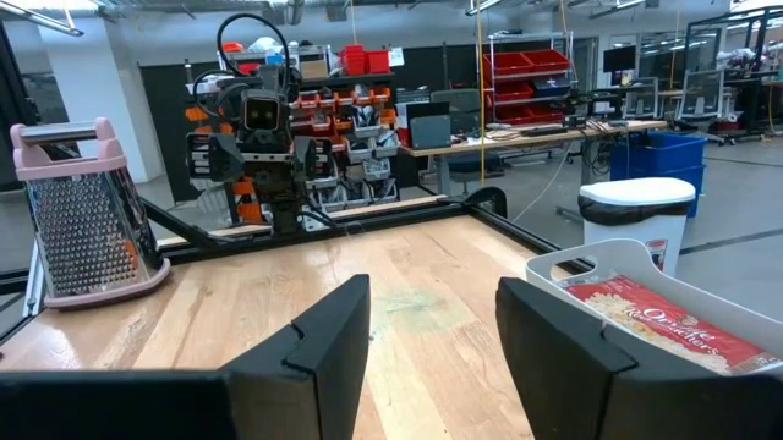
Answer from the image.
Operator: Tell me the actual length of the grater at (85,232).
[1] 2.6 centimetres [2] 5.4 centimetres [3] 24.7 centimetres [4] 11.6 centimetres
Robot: [3] 24.7 centimetres
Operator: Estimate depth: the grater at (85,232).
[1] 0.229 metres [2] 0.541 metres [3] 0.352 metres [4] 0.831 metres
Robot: [2] 0.541 metres
